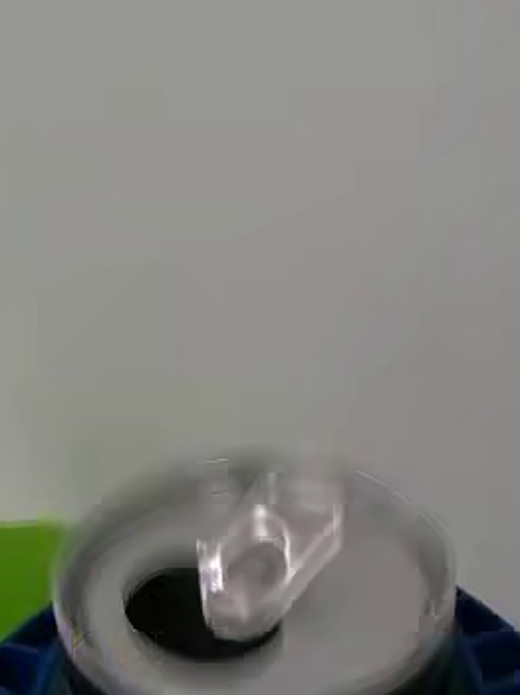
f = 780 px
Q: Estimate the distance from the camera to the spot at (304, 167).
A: ~24.0 cm.
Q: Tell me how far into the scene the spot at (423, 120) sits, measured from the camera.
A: ~21.1 cm.
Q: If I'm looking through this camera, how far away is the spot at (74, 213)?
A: ~31.4 cm.
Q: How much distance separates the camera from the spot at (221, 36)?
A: ~24.3 cm.
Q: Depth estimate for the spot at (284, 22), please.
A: ~22.8 cm.
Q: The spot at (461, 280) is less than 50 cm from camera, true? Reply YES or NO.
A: YES.
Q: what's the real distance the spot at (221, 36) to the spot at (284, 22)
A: ~2.5 cm.
